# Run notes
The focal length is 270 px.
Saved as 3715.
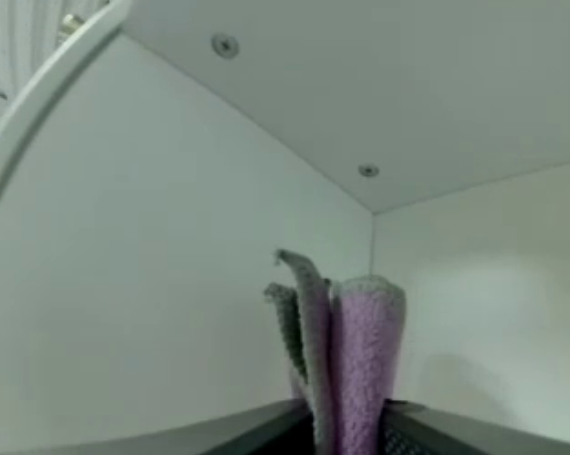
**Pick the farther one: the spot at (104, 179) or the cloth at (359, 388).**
The spot at (104, 179)

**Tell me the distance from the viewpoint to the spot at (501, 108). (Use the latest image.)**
~129 mm

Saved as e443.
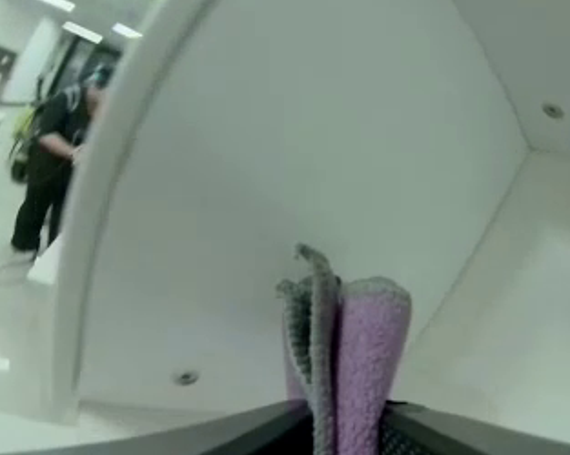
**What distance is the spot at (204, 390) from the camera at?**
~162 mm

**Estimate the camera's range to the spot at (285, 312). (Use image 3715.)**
~102 mm

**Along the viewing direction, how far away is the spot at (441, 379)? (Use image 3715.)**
~149 mm

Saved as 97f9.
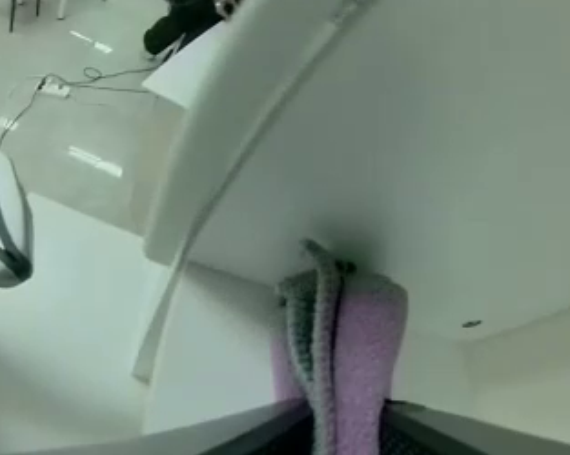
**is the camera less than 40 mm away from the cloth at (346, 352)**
No

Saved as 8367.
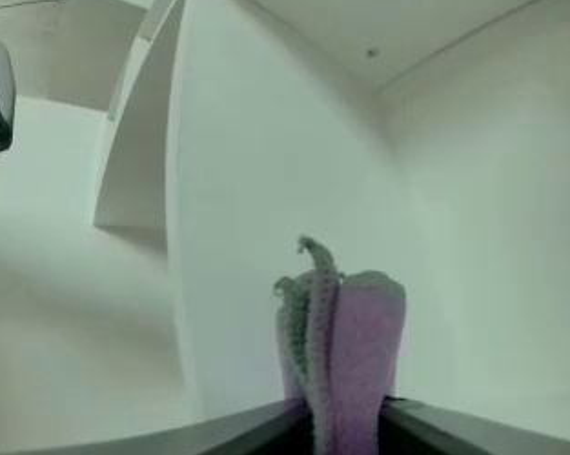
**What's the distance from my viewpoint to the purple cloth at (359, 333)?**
~88 mm

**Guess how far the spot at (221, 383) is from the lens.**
~106 mm

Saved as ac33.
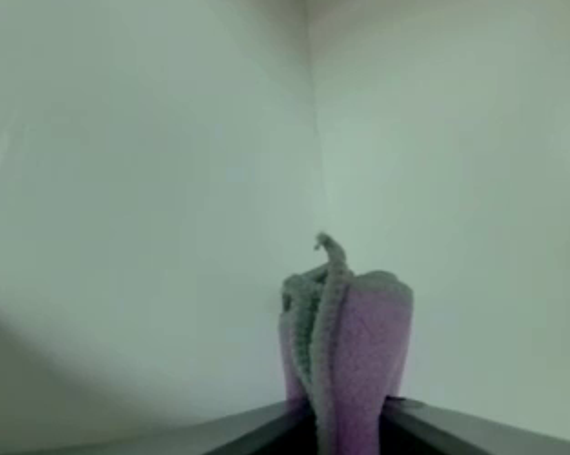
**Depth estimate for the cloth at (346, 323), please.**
~89 mm

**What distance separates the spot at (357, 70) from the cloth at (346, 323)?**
~165 mm

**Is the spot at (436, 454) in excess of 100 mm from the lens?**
No

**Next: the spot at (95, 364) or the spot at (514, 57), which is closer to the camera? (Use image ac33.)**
The spot at (95, 364)

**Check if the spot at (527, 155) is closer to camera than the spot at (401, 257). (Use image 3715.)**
Yes

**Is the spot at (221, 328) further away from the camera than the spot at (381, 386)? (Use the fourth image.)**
Yes

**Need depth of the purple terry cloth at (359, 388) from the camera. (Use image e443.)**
~81 mm

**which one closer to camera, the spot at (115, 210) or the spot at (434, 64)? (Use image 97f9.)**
The spot at (434, 64)

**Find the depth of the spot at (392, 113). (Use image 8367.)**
~314 mm

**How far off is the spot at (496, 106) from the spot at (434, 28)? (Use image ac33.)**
~71 mm

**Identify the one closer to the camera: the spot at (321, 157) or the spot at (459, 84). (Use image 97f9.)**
The spot at (459, 84)

